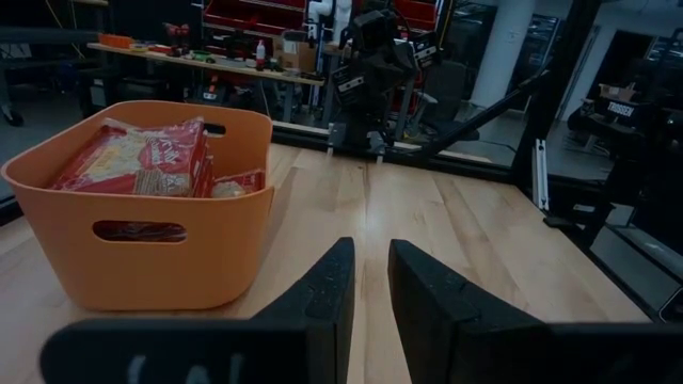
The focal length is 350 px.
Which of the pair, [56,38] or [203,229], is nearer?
[203,229]

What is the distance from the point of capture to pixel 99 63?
2.943 meters

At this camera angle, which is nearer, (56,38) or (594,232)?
(594,232)

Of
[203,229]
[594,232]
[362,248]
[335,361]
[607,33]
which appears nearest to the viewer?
[335,361]

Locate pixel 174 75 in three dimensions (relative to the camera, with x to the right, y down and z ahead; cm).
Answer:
(-142.7, -101.5, 288.7)

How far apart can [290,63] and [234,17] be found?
993 mm

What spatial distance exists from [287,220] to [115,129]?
0.221m

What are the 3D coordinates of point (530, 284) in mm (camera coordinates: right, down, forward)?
(232, 110, 427)

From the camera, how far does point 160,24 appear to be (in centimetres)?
298.7

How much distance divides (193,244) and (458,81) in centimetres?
318.1

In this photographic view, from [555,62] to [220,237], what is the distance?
2.340 feet

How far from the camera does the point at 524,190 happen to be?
74.5 centimetres

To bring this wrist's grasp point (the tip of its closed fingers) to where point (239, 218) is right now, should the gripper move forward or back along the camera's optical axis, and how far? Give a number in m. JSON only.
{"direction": "forward", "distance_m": 0.148}

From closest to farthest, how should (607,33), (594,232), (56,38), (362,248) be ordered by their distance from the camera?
(362,248)
(594,232)
(56,38)
(607,33)

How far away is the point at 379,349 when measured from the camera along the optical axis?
0.299 meters

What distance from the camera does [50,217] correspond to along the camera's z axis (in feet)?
0.745

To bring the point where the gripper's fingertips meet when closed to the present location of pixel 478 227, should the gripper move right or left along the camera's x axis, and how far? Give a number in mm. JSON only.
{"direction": "right", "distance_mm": 203}

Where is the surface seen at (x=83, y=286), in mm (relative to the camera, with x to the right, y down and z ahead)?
(-201, 70, 263)

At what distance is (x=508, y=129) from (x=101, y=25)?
13.305 ft

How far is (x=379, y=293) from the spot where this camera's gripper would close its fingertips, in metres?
0.269

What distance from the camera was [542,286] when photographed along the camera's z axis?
42.7cm

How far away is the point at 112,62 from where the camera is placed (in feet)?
9.188

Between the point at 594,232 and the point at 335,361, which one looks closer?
the point at 335,361

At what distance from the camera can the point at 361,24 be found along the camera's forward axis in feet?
1.749

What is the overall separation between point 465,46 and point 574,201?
4.349 metres

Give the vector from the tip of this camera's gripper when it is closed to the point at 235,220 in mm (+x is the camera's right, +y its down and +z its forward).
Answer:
(-91, -1, 146)

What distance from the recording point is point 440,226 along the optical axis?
52.7 cm
